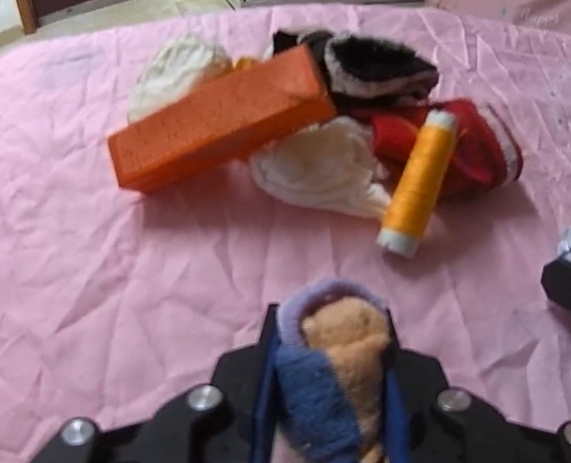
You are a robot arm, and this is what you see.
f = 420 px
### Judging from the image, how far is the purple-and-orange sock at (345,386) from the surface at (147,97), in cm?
16 centimetres

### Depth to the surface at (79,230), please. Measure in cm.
17 centimetres

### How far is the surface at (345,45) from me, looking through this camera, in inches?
7 inches

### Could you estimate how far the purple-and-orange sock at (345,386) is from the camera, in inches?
3 inches

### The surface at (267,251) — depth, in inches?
6 inches

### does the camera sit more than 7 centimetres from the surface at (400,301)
Yes

